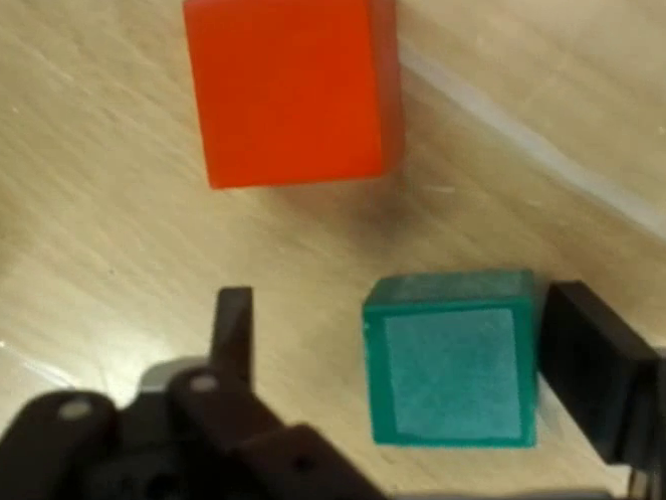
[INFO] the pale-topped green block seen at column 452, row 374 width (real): 0.036m.
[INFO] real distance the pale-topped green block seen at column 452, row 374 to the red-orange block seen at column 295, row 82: 0.069m.
